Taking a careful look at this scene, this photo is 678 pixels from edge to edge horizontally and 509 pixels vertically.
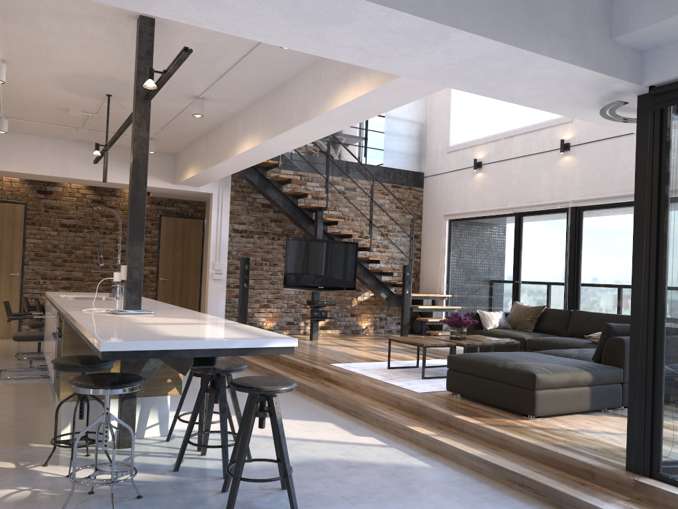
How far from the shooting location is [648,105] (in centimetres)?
318

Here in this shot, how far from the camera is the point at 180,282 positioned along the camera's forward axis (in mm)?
10395

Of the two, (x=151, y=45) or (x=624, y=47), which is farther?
(x=151, y=45)

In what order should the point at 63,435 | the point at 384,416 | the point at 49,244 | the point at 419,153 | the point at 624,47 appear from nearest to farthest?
the point at 624,47 < the point at 63,435 < the point at 384,416 < the point at 49,244 < the point at 419,153

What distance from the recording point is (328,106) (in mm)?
4414

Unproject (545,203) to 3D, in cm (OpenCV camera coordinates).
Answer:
(290, -85, 825)

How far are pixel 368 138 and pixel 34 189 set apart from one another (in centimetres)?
554

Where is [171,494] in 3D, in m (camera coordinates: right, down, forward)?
(-0.89, 1.22, 3.11)

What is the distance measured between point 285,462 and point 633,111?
2851 millimetres

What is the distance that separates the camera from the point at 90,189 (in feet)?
31.8

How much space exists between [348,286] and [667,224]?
6.10 metres

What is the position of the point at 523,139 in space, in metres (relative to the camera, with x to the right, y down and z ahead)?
(2.74, -1.84, 8.73)

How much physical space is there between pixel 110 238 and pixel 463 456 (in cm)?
781

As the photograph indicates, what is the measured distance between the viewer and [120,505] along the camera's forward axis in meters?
2.94

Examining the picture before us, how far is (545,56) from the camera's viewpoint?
2.74 m

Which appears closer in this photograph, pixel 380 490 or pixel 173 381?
pixel 380 490

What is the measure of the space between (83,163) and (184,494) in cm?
616

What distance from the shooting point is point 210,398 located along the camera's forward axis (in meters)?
3.68

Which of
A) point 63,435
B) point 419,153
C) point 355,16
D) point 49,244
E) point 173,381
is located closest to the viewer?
point 355,16

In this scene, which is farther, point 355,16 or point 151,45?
point 151,45

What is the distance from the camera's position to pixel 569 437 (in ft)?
12.5

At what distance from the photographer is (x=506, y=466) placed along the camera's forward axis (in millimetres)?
3498

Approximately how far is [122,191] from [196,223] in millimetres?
1367
